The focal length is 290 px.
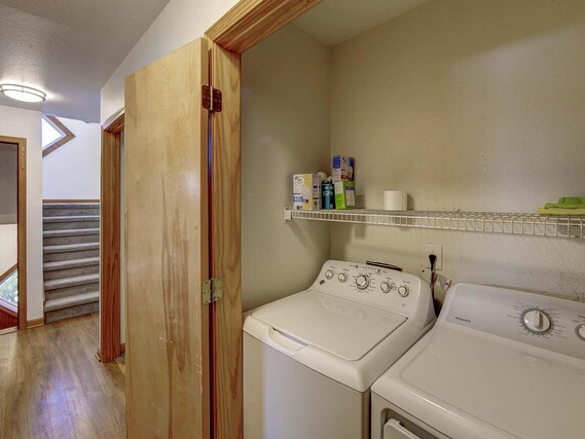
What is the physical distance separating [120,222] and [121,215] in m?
0.06

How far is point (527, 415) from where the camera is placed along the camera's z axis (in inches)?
25.0

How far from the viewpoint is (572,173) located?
1003mm

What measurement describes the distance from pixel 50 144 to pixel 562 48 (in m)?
6.24

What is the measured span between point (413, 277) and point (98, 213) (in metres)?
4.80

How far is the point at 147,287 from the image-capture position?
1.28 metres

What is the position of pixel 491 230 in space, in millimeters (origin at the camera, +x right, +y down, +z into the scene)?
(752, 42, 1051)

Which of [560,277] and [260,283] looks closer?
[560,277]

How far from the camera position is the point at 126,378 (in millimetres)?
1420

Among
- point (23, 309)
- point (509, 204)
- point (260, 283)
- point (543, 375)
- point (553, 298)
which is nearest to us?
point (543, 375)

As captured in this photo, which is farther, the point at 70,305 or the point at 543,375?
the point at 70,305

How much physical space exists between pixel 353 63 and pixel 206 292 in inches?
59.1

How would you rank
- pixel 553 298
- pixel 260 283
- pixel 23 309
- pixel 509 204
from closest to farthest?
pixel 553 298, pixel 509 204, pixel 260 283, pixel 23 309

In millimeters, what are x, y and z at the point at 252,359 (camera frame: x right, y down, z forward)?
(-159, 559, 1151)

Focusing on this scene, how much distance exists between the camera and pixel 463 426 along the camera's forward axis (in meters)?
0.62

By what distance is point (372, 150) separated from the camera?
1.59 m

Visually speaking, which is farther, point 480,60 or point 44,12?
point 44,12

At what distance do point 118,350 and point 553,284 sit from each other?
2.97 metres

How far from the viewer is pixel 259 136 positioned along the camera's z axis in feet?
4.56

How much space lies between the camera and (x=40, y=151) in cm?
312

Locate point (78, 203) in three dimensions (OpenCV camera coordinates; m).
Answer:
(-3.46, -0.27, 4.76)

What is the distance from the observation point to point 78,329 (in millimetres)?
3072

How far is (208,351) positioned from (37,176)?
3.25 meters
